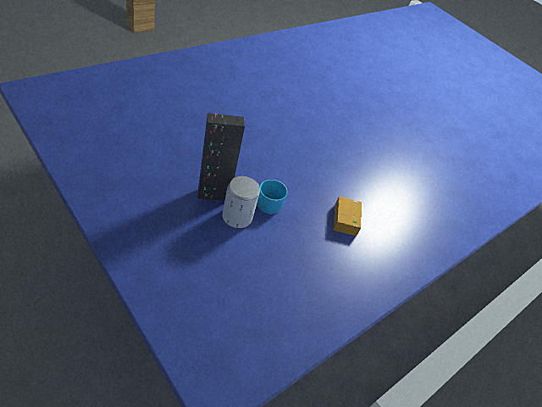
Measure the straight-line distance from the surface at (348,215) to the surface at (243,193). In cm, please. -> 29.0
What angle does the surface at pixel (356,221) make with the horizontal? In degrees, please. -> 1
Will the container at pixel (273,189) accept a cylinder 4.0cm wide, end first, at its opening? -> Yes
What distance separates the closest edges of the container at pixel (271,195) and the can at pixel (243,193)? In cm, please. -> 2.6
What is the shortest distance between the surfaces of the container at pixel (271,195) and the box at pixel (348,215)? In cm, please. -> 13.6
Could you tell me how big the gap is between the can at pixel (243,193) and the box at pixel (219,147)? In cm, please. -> 1.7
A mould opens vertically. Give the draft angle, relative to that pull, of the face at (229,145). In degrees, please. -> 0
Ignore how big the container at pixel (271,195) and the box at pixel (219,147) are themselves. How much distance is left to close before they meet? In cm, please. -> 6.7
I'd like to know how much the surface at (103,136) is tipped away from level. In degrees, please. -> 0
